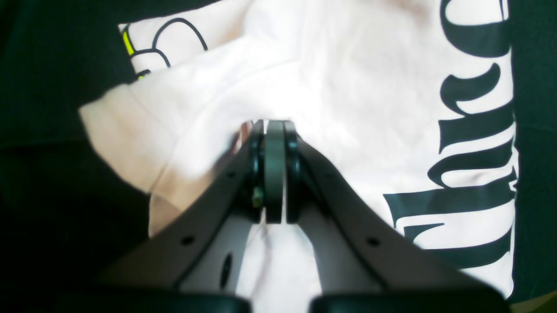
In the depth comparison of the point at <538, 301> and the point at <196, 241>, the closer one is the point at <196, 241>.
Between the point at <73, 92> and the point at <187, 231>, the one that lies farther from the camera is the point at <73, 92>.
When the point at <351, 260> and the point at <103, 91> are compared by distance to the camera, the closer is the point at <351, 260>.
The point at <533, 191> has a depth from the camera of 6.8 in.
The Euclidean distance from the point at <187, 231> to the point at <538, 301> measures 11.6 in.
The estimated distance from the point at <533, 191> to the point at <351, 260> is 8.1 in.
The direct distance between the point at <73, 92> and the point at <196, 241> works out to 6.9 in.
